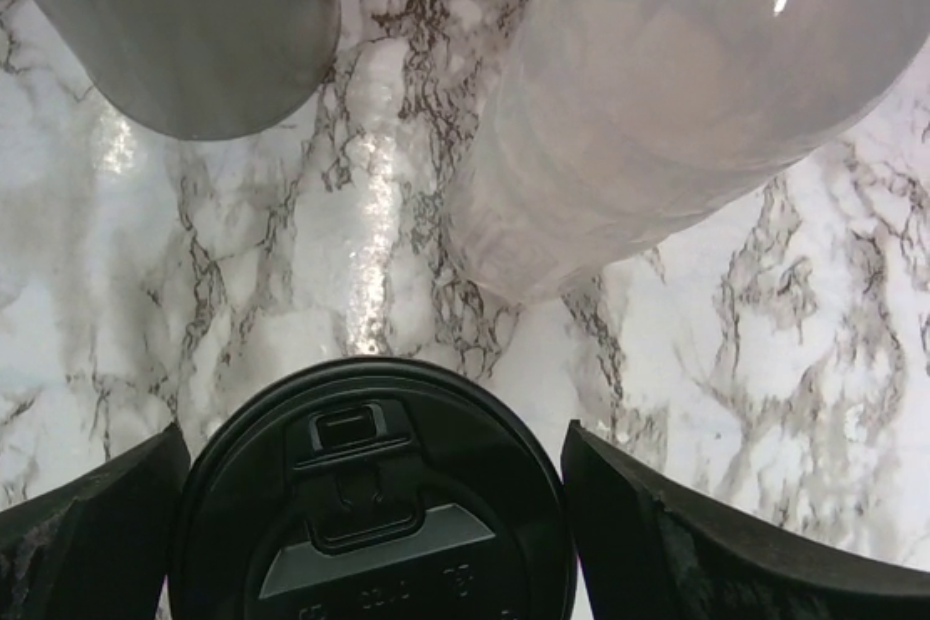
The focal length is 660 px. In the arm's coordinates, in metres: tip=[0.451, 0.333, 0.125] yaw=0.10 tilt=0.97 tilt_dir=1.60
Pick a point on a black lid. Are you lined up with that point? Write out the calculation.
Black lid: pixel (370, 579)
Spot straight below the gripper: (372, 451)
Error right in the picture ≈ -0.002 m
Error up in the picture ≈ -0.025 m
Picture right, in the arm's axes = (cos(yaw), sin(yaw)) = (cos(0.10), sin(0.10)) = (0.995, 0.100)
Picture up, in the arm's axes = (-sin(yaw), cos(yaw)) = (-0.100, 0.995)
Move = error right * picture right + error up * picture up = -0.002 * (0.995, 0.100) + (-0.025) * (-0.100, 0.995) = (0.001, -0.025) m
New position = tip + move = (0.451, 0.333) + (0.001, -0.025) = (0.452, 0.308) m
Distance to move = sqrt(0.001^2 + (-0.025)^2) = 0.025 m
Lined up (within 0.02 m)? 0.025 >= 0.02, so no
